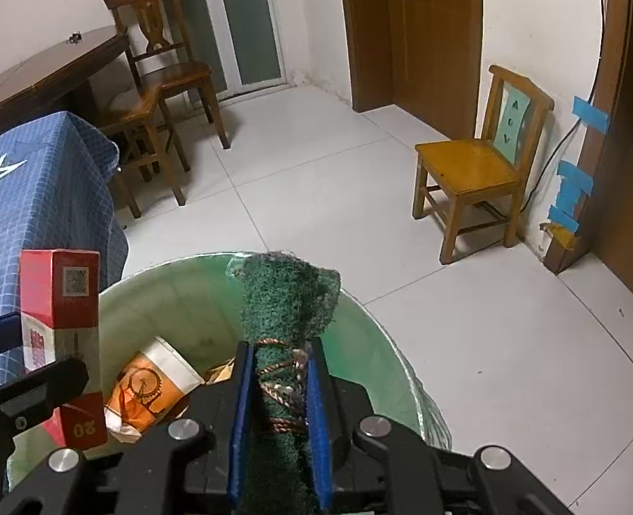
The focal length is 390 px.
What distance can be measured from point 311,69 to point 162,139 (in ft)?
3.76

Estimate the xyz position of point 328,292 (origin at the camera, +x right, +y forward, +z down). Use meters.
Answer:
(0.004, 0.129, 0.012)

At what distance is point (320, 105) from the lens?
81.45 inches

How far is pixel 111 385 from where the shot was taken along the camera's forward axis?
247 mm

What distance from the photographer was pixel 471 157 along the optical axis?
3.505ft

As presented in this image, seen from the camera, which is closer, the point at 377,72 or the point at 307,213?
the point at 307,213

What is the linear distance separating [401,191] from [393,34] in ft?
2.88

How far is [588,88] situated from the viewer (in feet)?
2.35

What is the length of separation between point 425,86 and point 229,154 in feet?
3.20

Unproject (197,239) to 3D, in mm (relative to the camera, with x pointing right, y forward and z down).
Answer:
(-424, 1351, -63)

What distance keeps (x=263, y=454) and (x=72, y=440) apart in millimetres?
94

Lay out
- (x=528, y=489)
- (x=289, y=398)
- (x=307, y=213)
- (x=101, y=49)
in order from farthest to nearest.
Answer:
(x=307, y=213) → (x=101, y=49) → (x=289, y=398) → (x=528, y=489)

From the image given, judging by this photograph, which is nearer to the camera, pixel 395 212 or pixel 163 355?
pixel 163 355

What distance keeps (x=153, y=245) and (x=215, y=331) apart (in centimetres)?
119.8

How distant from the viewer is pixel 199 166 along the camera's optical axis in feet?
5.64

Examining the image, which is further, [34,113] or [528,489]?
[34,113]

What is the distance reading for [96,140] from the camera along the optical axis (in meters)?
0.61

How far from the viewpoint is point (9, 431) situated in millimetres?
87

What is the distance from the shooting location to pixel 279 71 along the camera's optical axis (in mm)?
2296

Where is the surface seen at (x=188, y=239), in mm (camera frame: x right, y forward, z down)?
(-459, 1361, -66)

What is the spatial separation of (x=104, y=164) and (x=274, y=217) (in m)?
0.80

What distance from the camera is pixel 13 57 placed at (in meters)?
1.43

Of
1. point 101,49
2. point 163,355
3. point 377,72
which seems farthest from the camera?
point 377,72
